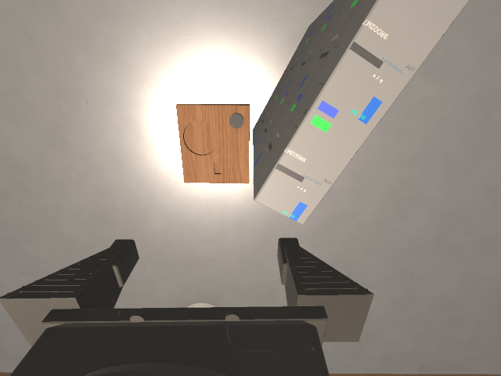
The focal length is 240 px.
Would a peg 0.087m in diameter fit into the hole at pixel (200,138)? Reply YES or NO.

NO

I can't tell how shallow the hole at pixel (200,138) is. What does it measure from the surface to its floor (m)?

0.005m

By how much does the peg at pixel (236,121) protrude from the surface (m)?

0.009m

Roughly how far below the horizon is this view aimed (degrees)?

67°

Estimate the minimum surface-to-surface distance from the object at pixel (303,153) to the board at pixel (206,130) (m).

0.005m

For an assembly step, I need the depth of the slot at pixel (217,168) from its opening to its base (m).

0.005m

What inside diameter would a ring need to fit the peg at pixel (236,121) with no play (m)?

0.020m

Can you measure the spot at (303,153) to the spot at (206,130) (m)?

0.247m

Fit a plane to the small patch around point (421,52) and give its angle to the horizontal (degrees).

0°

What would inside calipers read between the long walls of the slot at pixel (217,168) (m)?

0.010m

